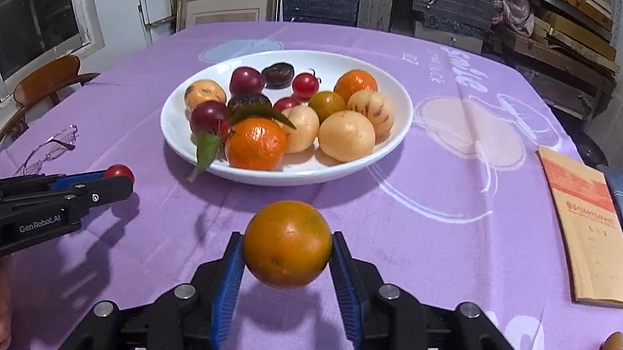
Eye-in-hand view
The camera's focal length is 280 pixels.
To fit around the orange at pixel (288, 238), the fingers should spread 37mm.
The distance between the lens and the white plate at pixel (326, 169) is 181mm.
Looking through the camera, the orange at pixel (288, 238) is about 103mm away.
